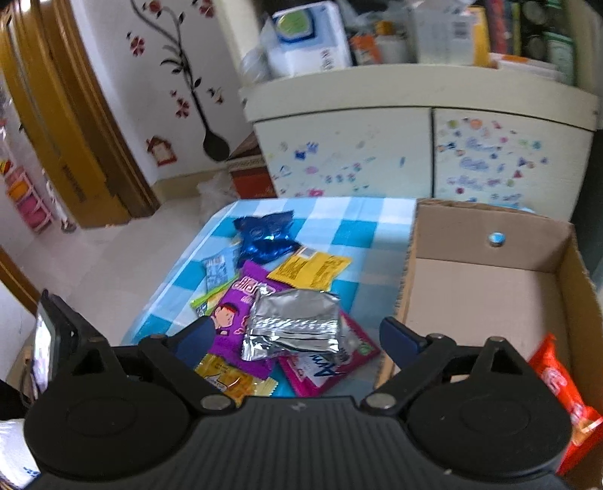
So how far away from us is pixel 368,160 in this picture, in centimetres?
38.1 centimetres.
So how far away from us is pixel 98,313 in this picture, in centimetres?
83.3 centimetres.
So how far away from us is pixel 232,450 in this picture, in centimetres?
4.1 centimetres.
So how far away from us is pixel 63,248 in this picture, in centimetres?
144.1 centimetres.
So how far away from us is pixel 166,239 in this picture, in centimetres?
104.8 centimetres.
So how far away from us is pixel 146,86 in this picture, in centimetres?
88.2 centimetres.
